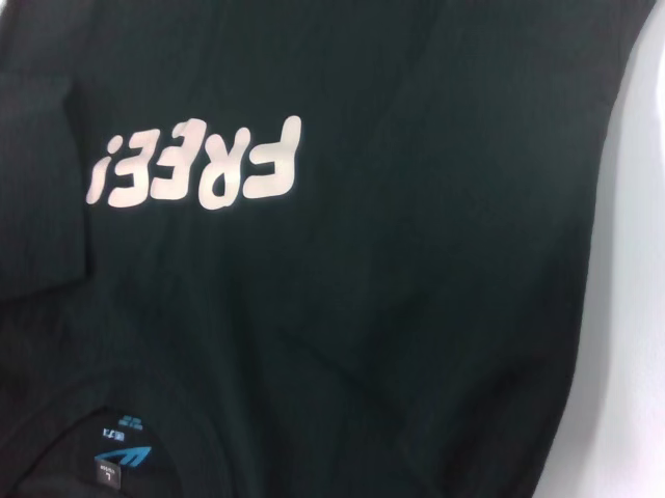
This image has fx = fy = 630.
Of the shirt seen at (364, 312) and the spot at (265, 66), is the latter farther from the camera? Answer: Yes
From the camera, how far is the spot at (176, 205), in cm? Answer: Approx. 37.2 cm
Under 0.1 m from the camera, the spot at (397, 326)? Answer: No
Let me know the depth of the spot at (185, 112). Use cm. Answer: Approx. 39.7 cm
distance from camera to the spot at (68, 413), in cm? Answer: Approx. 36.2 cm
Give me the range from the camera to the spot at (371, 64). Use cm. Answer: Approx. 32.5 cm
